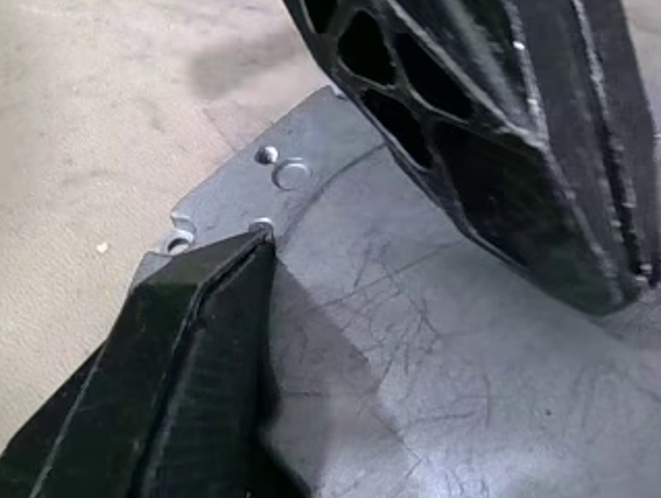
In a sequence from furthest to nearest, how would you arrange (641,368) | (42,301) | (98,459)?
1. (42,301)
2. (641,368)
3. (98,459)

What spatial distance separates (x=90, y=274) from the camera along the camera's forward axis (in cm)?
13.7

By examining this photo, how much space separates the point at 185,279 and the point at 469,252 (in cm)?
3.4

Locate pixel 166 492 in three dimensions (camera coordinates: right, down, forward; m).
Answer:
(-0.013, 0.019, 0.067)

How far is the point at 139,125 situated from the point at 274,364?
0.236 ft

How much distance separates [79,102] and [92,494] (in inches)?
4.18

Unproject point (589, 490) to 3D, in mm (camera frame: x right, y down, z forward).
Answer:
(26, 25, 83)

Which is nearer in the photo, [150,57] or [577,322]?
[577,322]

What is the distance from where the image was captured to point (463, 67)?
7.9 cm

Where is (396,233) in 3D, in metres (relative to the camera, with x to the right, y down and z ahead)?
(0.008, -0.002, 0.101)

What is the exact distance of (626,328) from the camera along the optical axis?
0.090 meters

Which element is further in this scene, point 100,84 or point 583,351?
point 100,84

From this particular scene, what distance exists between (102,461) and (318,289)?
3.9cm

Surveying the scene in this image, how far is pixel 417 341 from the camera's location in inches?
3.68

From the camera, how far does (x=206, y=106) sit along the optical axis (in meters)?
0.152

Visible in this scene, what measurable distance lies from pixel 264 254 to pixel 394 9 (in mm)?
33

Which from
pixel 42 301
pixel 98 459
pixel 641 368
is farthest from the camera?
pixel 42 301

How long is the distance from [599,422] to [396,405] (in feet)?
0.071

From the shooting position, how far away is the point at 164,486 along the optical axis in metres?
0.067

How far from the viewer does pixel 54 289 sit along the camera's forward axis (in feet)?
0.448

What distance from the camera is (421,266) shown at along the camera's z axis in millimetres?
98

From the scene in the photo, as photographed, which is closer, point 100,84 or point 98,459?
point 98,459

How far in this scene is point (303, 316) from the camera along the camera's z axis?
9.8cm
